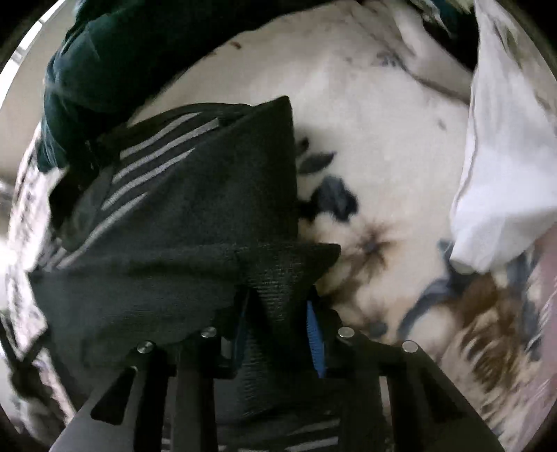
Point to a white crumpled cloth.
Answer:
[504,156]

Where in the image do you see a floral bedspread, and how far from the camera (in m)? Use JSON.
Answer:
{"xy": [376, 138], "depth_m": 0.154}

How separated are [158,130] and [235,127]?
0.105 meters

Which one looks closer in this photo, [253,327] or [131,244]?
[253,327]

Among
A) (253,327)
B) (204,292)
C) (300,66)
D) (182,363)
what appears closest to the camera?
(182,363)

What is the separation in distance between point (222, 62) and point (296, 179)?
18.6 cm

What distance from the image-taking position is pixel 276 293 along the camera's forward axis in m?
0.108

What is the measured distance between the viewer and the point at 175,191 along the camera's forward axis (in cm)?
14.7

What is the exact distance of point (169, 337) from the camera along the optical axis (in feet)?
0.420

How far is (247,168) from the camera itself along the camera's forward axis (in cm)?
13.7

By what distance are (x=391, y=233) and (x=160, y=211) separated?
6.96 inches

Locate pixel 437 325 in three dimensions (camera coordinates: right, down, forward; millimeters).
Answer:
(122, 69, 121)

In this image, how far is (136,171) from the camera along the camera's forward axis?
6.73 inches

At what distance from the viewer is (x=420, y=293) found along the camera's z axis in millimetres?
129

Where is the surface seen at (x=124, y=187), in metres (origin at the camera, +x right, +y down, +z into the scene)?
(-0.157, -0.049, 0.170)

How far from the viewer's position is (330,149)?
0.159 metres

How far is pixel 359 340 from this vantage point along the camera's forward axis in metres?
0.072

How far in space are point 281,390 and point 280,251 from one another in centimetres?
7.6

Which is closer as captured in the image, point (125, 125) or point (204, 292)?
point (204, 292)

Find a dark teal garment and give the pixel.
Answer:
(115, 58)
